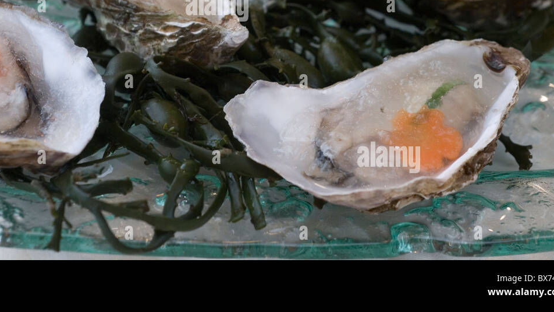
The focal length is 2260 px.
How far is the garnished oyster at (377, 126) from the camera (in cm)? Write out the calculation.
Edge pixels: (231, 132), (531, 66)
Physical size ≈ 9.4 cm
Size in the image = √((531 − 231)² + (132 − 66)²) = 307 px
Distance from the camera = focal length × physical size / size in the image = 2260 × 9.4 / 307 = 69.2 cm
